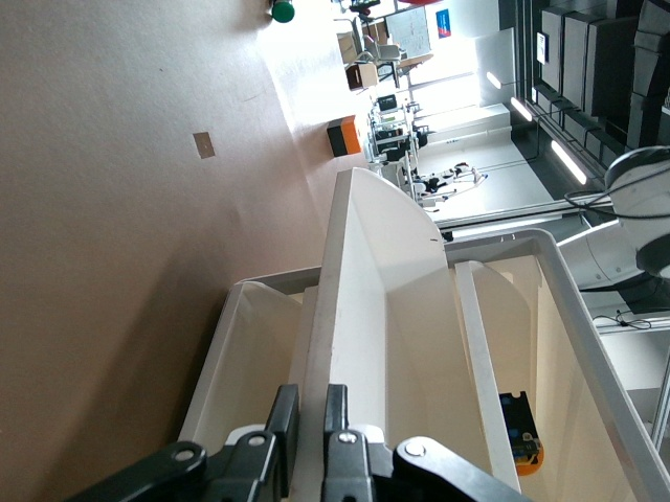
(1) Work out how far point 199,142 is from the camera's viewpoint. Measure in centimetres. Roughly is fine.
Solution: I'd estimate 38 cm.
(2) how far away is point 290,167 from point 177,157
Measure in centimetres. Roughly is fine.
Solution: Around 30 cm.
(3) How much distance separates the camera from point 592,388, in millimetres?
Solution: Around 242 mm.
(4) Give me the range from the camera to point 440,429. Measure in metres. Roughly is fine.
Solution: 0.32 m from the camera.
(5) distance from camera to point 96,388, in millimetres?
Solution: I'd estimate 230 mm.
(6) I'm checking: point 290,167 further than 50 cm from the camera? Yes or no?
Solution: Yes.
